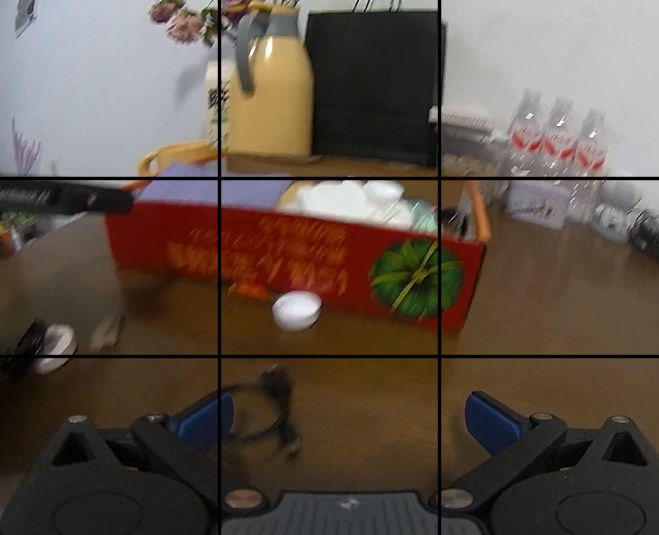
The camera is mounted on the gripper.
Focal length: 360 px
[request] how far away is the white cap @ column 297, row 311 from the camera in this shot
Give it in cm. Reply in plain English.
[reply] Roughly 23.6 centimeters.
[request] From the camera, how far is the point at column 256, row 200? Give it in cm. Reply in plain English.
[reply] Around 32.9 centimeters.
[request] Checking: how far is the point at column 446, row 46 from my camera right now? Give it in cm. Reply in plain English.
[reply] Approximately 56.4 centimeters.
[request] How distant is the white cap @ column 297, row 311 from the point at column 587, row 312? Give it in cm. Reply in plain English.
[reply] Best guess: 26.2 centimeters.
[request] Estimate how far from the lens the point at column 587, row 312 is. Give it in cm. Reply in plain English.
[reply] Depth: 26.8 centimeters.
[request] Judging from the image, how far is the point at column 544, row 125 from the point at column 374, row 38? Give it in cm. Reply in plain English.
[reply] That's roughly 33.6 centimeters.
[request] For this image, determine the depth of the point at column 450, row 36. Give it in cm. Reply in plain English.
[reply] The camera is 55.2 centimeters from the point at column 450, row 36.
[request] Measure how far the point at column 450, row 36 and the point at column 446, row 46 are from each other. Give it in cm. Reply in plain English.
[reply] 2.3 centimeters
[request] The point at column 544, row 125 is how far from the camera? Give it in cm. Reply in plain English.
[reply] Estimated at 52.9 centimeters.
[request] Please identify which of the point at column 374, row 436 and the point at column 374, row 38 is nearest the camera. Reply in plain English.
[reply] I'd say the point at column 374, row 436.
